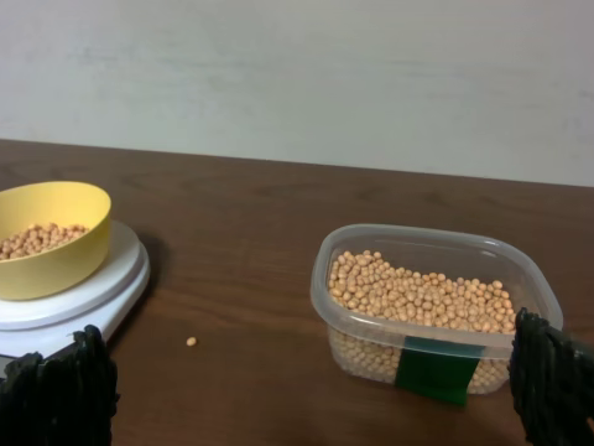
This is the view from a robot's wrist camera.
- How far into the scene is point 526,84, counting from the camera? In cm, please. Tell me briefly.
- Seen from the camera, point 526,84 lies at a depth of 52.2 cm.
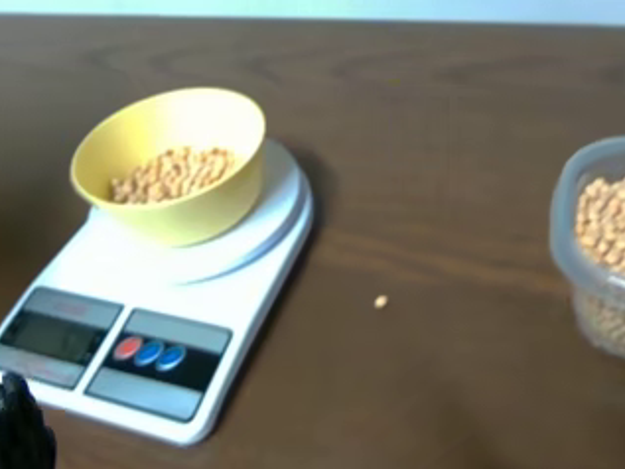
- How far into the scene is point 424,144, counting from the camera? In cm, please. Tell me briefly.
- Seen from the camera, point 424,144 lies at a depth of 49.1 cm.
